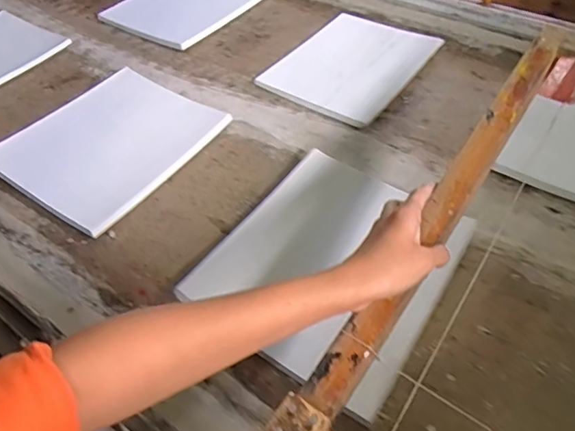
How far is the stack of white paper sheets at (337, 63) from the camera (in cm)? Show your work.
Edges: (254, 82), (443, 41)
True span ≈ 33.3 cm
Apparent span = √((443 − 254)² + (82 − 41)²) = 193 px
Focal length ≈ 490 px
Distance = focal length × true span ÷ apparent span = 490 × 33.3 ÷ 193 = 84.5 cm
